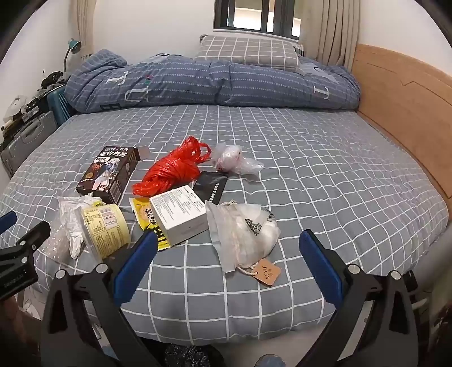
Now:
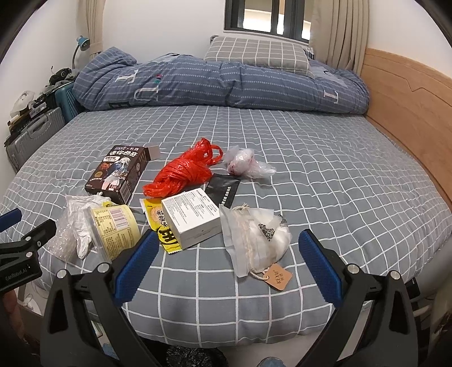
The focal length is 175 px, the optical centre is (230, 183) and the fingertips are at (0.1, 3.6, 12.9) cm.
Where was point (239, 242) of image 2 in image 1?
[225, 237]
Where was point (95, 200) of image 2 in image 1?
[86, 200]
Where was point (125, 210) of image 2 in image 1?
[114, 209]
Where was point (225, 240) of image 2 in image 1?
[211, 236]
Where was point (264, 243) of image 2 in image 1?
[251, 238]
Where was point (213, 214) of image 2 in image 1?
[199, 210]
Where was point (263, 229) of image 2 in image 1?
[249, 224]
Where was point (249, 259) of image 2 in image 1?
[236, 254]
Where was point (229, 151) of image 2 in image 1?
[217, 149]
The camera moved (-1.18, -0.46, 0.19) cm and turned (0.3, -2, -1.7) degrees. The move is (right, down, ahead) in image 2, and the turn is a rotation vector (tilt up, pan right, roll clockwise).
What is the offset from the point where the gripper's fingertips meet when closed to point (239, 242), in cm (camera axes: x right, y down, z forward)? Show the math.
Match in image 1: (225, 237)
Lens distortion: small
With the camera's turn undone = (225, 237) rotated by (-0.3, 2, 1.7) degrees = (229, 238)
Disparity in x = 229 − 239 = -10 px
Pixels from centre = 229 − 230 = -1 px
Depth = (focal length × move right − pixels from centre × move ahead) ÷ disparity = (175 × (-1.18) − (-1) × 0.19) ÷ (-10) = (-206.5 − (-0.19)) ÷ (-10) = -206.31 ÷ (-10) = 20.6 cm
Right of the camera ≈ 1.1 cm
Down from the camera ≈ 7.2 cm
From the fingertips = (right, down, depth) − fingertips = (1.1, 7.2, 20.6) − (0.1, 3.6, 12.9) = (1.0, 3.6, 7.7) cm
If I closed now, would that point be between the fingertips? no
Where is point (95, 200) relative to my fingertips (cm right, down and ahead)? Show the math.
Match in image 1: (86, 200)
Lens distortion: too large to triangulate
Depth ≈ 24.0 cm
Right of the camera ≈ -24.0 cm
Down from the camera ≈ 2.9 cm
From the fingertips = (right, down, depth) − fingertips = (-24.0, 2.9, 24.0) − (0.1, 3.6, 12.9) = (-24.1, -0.7, 11.1) cm
If I closed now, would that point be between the fingertips? no
